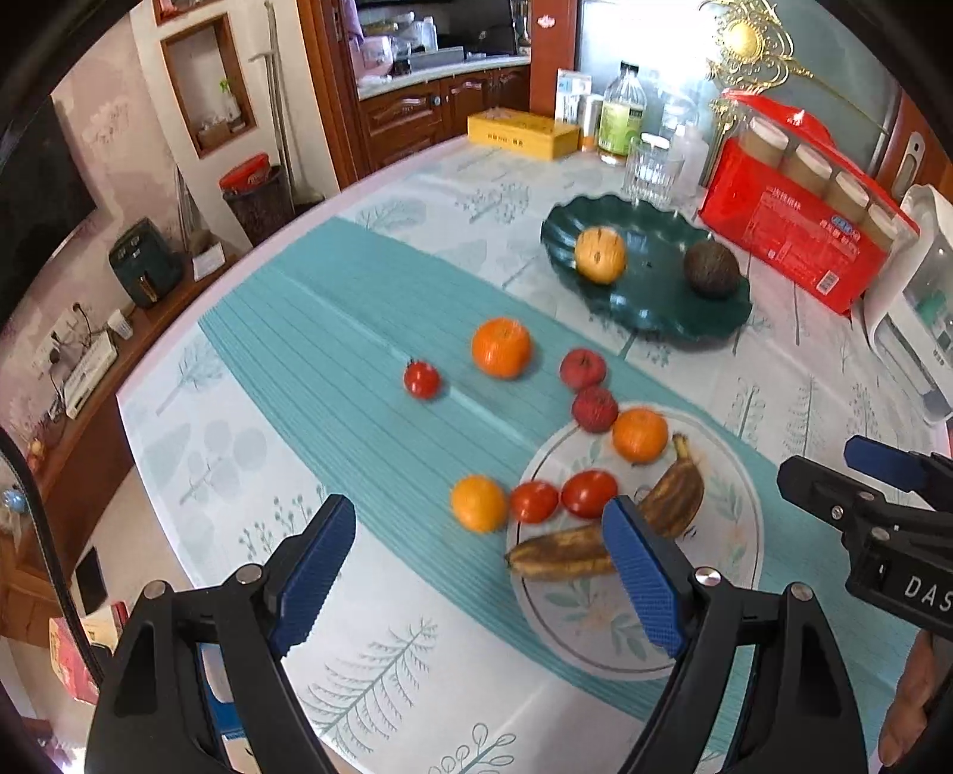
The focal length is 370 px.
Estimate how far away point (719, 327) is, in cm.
28.5
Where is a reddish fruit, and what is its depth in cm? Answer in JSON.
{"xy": [584, 367], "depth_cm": 25.6}
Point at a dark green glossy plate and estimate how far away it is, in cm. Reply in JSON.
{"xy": [653, 296], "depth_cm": 32.0}
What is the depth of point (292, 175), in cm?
116.2
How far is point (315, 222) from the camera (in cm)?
42.0
